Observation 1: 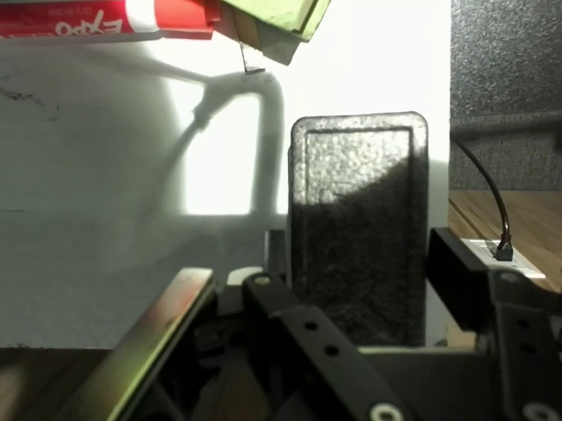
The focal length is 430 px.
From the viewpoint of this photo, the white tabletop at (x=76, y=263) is 214 millimetres away.
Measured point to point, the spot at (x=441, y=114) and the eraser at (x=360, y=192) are 56 millimetres apart.
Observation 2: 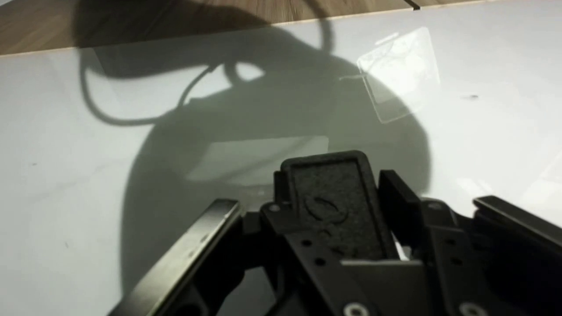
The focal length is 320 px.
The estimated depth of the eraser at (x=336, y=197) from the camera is 161 millimetres.
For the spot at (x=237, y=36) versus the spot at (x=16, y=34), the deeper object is the spot at (x=16, y=34).
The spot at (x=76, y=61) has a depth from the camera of 470 millimetres.
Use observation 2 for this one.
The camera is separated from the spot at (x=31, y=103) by 386 millimetres.
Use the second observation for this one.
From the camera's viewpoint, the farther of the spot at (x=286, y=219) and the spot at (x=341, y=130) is the spot at (x=341, y=130).
